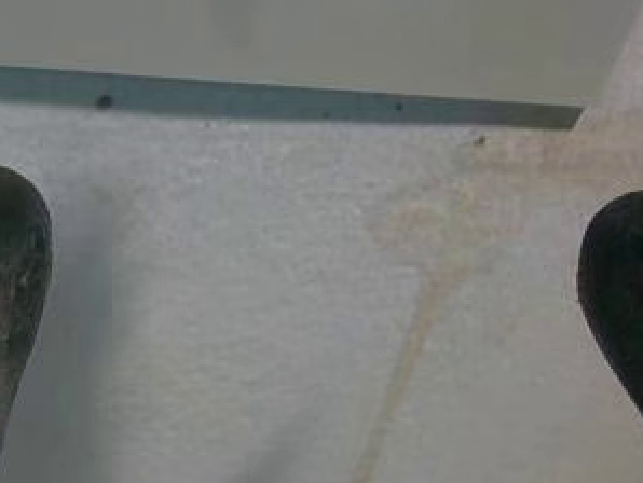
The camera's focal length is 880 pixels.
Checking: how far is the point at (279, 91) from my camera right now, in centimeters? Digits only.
20.0
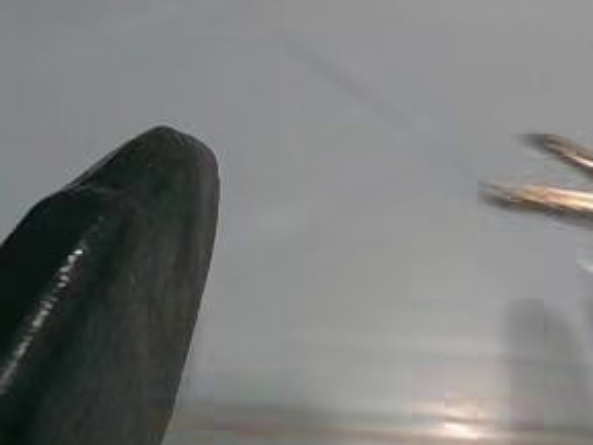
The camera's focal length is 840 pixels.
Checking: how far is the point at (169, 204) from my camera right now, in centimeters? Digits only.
8.5
